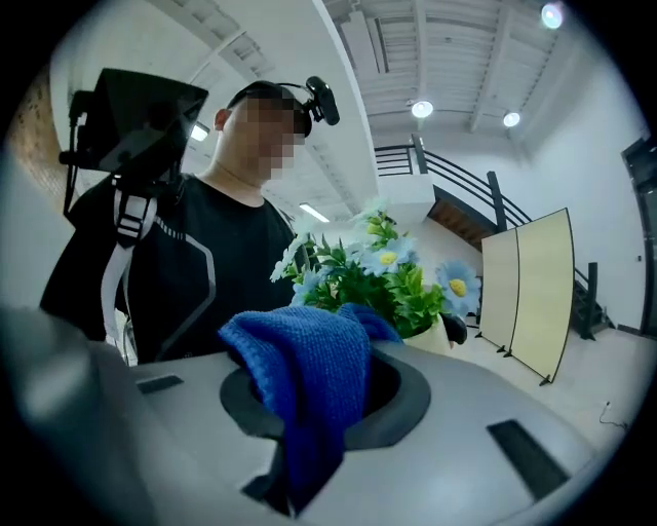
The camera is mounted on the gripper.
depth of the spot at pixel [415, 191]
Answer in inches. Around 103.3 in.
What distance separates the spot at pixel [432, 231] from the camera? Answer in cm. Around 368.5 cm.
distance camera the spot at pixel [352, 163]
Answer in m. Around 1.752 m.
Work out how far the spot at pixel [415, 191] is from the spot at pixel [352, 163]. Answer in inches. Around 63.8 in.
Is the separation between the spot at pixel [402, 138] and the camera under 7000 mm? Yes.
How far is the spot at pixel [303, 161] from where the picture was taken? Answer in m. Around 2.145 m.
